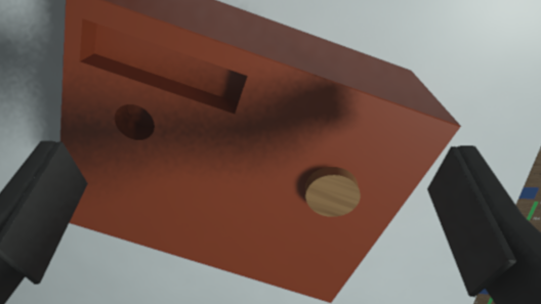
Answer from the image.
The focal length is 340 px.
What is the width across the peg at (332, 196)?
24 millimeters
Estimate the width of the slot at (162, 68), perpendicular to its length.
18 millimeters
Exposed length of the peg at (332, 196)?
6 millimeters
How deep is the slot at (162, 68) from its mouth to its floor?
12 millimeters
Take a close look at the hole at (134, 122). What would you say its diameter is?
18 millimeters
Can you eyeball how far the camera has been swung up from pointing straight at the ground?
33°
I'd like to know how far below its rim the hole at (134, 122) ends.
13 millimeters
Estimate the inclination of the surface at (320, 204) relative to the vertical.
90°
